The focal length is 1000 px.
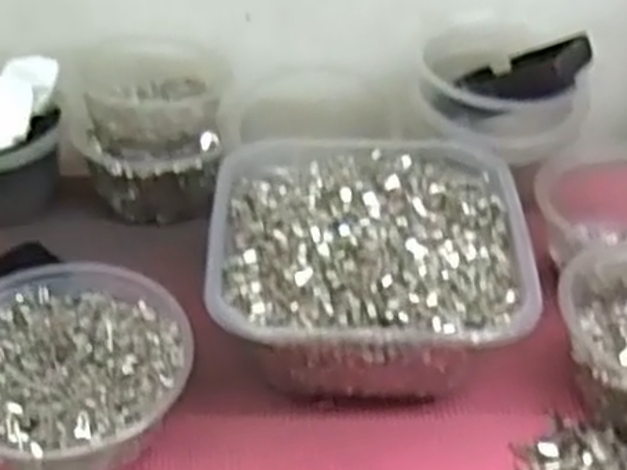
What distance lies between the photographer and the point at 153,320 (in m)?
0.53

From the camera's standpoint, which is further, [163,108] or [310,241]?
[163,108]

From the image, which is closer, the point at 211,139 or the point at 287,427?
the point at 287,427

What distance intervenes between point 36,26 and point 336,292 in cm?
31.5

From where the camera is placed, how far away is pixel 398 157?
616 mm

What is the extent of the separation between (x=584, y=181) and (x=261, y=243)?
13.46 inches

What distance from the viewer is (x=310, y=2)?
692 millimetres

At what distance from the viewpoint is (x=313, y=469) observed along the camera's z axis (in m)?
0.52

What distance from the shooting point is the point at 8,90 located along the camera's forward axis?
647 millimetres

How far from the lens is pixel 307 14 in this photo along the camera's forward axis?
0.70 metres

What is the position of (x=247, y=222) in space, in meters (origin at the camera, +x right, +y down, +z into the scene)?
(-0.038, -0.007, 0.573)

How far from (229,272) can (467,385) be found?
0.498ft

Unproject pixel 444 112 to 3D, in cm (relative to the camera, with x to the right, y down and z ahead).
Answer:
(8.4, -7.9, 65.9)

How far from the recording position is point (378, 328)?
1.642 ft

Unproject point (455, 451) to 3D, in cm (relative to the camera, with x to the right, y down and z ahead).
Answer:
(7.5, 11.6, 53.6)

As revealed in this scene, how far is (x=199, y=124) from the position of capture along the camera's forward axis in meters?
0.66

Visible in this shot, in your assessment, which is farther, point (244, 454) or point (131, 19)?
point (131, 19)

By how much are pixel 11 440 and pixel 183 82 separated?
302 millimetres

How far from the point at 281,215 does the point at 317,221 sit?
2.2cm

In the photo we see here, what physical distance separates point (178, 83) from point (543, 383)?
1.033 ft

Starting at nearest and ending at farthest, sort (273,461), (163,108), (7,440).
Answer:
1. (7,440)
2. (273,461)
3. (163,108)

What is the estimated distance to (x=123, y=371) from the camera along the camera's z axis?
19.79 inches

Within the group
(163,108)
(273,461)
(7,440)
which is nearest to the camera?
(7,440)
